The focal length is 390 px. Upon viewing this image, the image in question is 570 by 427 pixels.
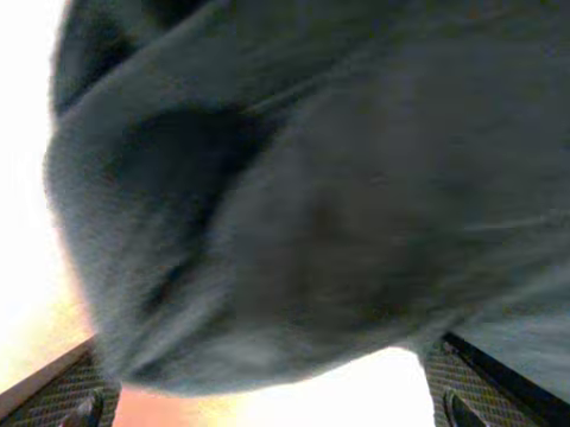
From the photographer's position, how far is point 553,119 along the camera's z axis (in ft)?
0.266

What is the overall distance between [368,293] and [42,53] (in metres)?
0.091

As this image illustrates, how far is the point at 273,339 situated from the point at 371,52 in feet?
0.241

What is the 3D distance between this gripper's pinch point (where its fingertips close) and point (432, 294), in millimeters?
42

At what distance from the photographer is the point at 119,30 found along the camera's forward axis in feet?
0.253

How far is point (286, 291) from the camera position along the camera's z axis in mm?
96

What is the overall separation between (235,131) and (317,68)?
0.022 metres

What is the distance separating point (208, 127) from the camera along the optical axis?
86 millimetres

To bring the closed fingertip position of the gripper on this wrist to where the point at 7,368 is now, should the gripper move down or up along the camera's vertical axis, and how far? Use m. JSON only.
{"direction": "down", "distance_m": 0.023}

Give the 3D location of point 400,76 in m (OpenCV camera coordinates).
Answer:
(0.024, -0.028, 0.080)

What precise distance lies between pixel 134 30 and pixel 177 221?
0.042m

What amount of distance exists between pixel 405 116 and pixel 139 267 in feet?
0.231

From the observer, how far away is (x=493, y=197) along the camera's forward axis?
0.088m

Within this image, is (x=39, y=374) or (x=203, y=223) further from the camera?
(x=203, y=223)

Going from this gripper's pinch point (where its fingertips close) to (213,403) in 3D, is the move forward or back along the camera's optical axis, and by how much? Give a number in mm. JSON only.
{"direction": "forward", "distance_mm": 32}

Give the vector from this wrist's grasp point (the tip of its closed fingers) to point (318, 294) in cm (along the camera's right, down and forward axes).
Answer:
(1.2, -1.4, 0.1)

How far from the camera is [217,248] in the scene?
0.092 metres

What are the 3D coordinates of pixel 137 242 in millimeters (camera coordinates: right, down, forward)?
(-35, 7, 91)

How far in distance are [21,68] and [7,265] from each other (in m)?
0.061

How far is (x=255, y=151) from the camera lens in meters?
0.088

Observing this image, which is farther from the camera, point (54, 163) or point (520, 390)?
point (54, 163)

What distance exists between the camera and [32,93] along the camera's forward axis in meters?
0.083

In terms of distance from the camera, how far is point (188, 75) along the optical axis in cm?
8.2

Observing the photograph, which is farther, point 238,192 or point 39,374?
point 238,192

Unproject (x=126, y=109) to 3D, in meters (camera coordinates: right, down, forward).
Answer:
(-0.035, -0.023, 0.084)
